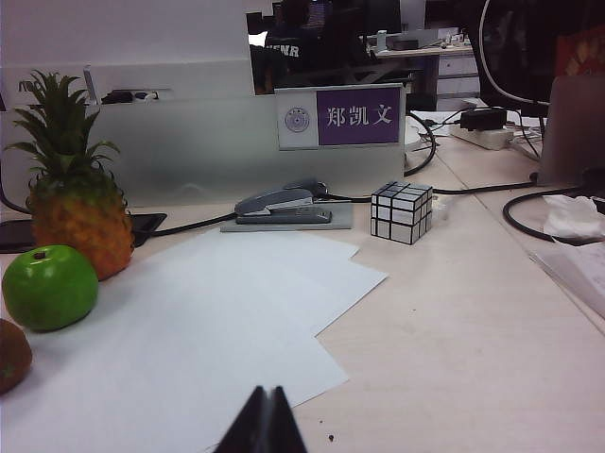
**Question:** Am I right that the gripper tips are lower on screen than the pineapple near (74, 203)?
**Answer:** yes

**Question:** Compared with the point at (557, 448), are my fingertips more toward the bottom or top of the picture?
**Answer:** top

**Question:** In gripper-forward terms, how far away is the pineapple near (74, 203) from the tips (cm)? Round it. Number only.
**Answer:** 32

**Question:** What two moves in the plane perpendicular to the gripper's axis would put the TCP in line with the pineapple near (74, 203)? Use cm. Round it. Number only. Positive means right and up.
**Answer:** -24, -13

